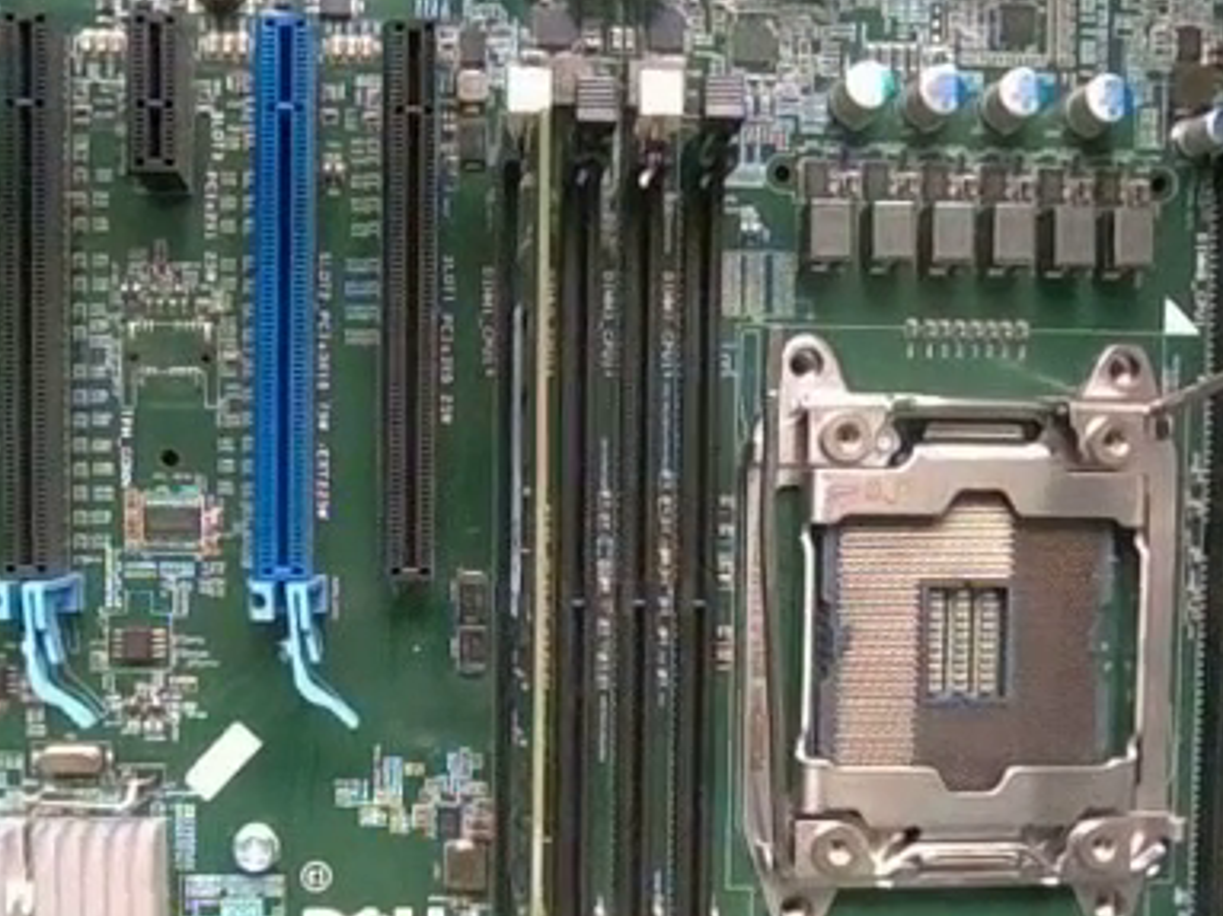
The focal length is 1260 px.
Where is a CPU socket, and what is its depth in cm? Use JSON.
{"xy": [959, 681], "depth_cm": 21.8}
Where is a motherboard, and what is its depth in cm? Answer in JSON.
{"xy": [512, 592], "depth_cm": 21.4}
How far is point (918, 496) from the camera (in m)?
0.212
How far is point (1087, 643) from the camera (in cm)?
21.9
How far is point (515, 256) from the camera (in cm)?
21.0
